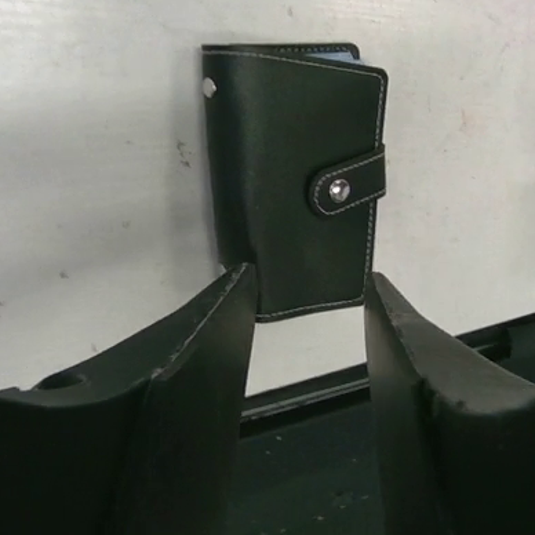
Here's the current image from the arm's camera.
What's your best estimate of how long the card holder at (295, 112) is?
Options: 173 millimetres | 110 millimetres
110 millimetres
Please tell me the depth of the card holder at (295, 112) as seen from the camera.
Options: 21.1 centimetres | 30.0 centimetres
21.1 centimetres
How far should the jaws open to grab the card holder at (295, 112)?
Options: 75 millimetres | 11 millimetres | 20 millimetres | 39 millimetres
75 millimetres
